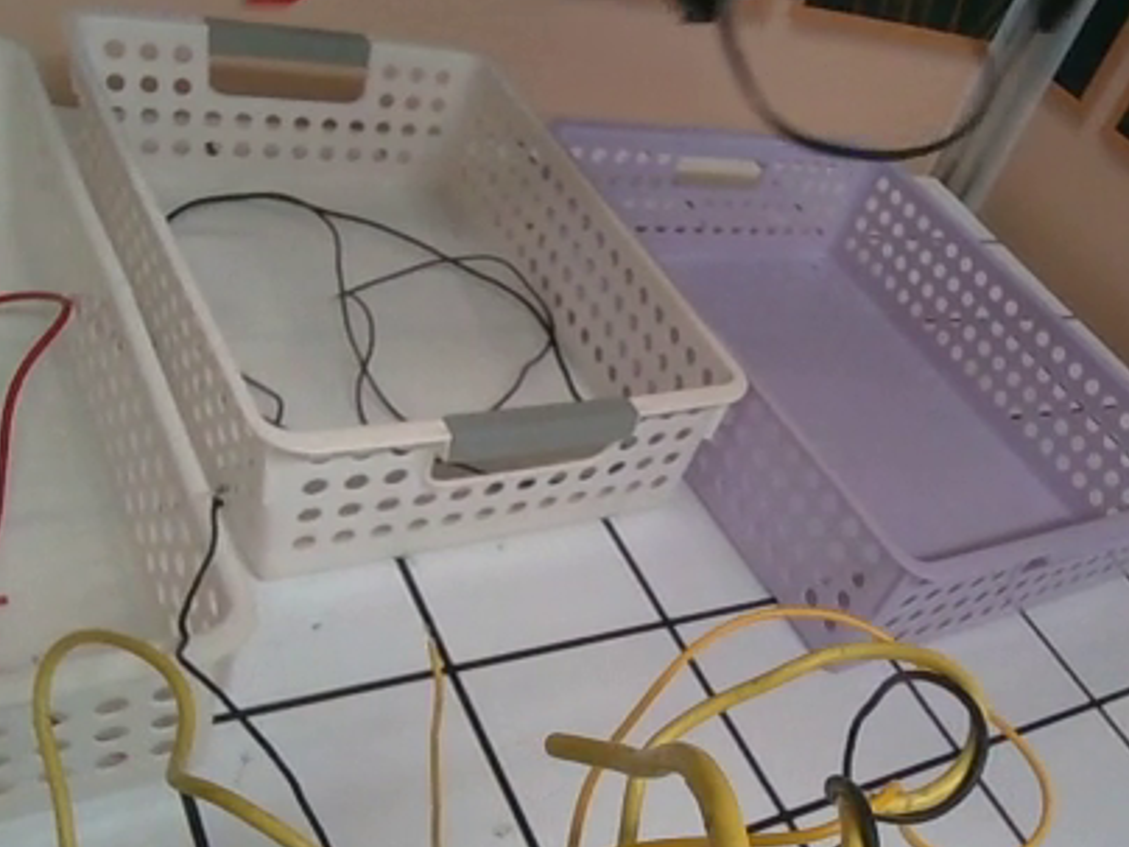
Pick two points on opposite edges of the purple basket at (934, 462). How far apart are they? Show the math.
True span: about 34.7 cm
Edge pixels: (609, 127), (1056, 594)
Span in pixels = sqrt((1056 - 609)^2 + (594 - 127)^2) = 646 px
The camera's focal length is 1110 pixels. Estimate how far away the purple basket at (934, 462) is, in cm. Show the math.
Depth = focal length * true span / span in pixels = 1110 * 34.7 / 646 = 59.6 cm
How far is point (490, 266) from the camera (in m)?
0.605
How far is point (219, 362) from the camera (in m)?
0.373
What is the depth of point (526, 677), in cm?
43.2
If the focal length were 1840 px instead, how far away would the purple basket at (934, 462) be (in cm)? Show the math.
Depth = focal length * true span / span in pixels = 1840 * 34.7 / 646 = 98.8 cm
